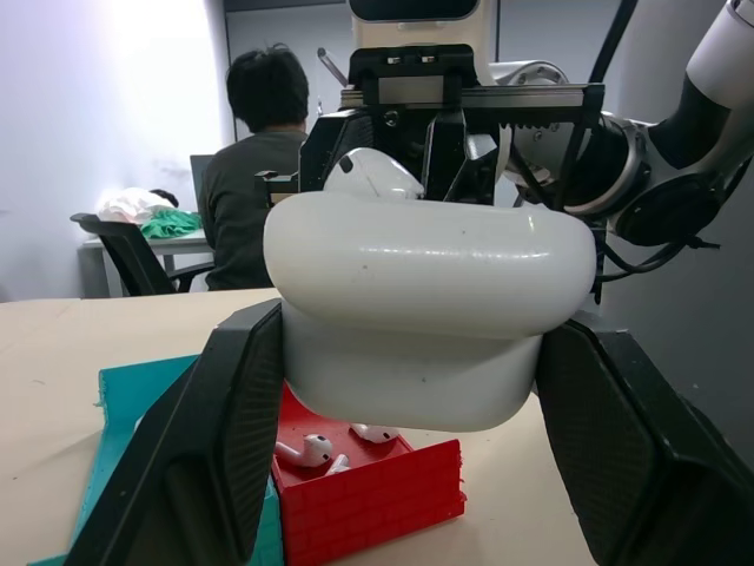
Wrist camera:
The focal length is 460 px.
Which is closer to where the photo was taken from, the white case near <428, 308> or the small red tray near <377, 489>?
The white case
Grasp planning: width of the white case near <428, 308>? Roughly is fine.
About 5 centimeters
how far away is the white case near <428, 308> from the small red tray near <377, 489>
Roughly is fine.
About 14 centimeters
